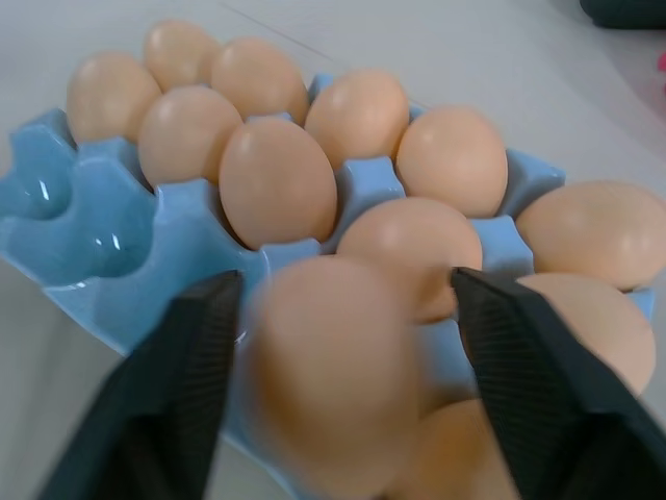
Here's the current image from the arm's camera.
I'd like the distance from the camera to the spot at pixel (463, 236).
1: 11.4 cm
2: 17.5 cm
1
Which is at a greater distance from the camera, the spot at pixel (489, 258) or the spot at pixel (631, 360)?
1: the spot at pixel (631, 360)
2: the spot at pixel (489, 258)
2
Can you tell how far the spot at pixel (659, 263) is from the camera?
1: 4.9 cm
2: 7.6 cm
3: 18.8 cm
4: 12.0 cm
4
What depth would a depth sensor at the camera report for the spot at pixel (379, 202)?
1: 13.3 cm
2: 9.4 cm
1
How far is the spot at pixel (489, 258) to the spot at pixel (379, 202)?
1: 3.8 cm
2: 7.4 cm
1
